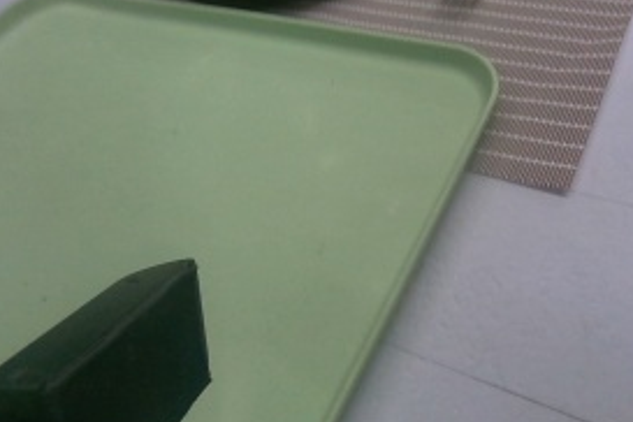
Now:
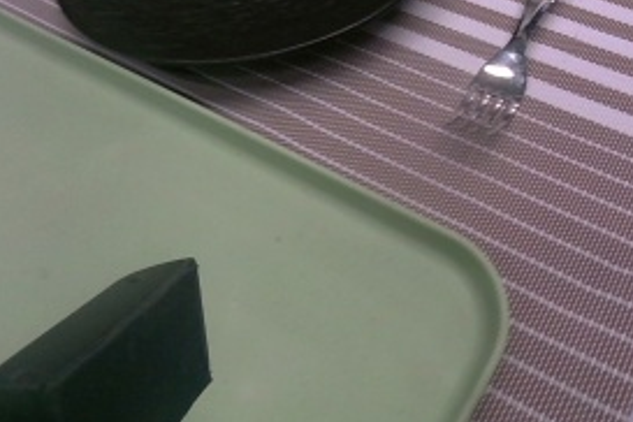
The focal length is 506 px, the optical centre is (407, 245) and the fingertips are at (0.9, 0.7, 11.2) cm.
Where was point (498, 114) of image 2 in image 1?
out of view
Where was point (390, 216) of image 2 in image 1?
[409, 49]
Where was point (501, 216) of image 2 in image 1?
[485, 43]
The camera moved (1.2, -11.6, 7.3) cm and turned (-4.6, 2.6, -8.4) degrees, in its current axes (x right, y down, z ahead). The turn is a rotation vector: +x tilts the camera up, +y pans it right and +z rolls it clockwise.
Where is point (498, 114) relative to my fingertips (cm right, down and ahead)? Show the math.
Same point in image 1: out of view, so can't triangulate
Estimated depth ≈ 22.2 cm
Right of the camera = (x − centre x) × depth / focal length = (498 − 407) × 22.2 / 506 = 4.0 cm
Down from the camera = (y − centre y) × depth / focal length = (114 − 245) × 22.2 / 506 = -5.7 cm
From the fingertips = (right, down, depth) − fingertips = (4.0, -5.7, 22.2) − (0.9, 0.7, 11.2) = (3.1, -6.4, 11.0) cm
Between the fingers? no
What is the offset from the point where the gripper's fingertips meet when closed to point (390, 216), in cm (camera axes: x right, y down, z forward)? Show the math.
Same point in image 1: (409, 49)
Lens distortion: small
Corrected for the turn = (409, 49) rotated by (4.6, -2.6, 8.4) degrees = (418, 2)
Shift in y = 2 − 216 = -214 px
Pixels from centre = 2 − 245 = -243 px
Depth = (focal length × move down − pixels from centre × move ahead) / shift = (506 × (-11.6) − (-243) × 7.3) / (-214) = (-5869.6 − (-1773.9)) / (-214) = -4095.7 / (-214) = 19.1 cm
Right of the camera = (x − centre x) × depth / focal length = (390 − 407) × 19.1 / 506 = -0.6 cm
Down from the camera = (y − centre y) × depth / focal length = (216 − 245) × 19.1 / 506 = -1.1 cm
From the fingertips = (right, down, depth) − fingertips = (-0.6, -1.1, 19.1) − (0.9, 0.7, 11.2) = (-1.5, -1.8, 7.9) cm
Between the fingers? no
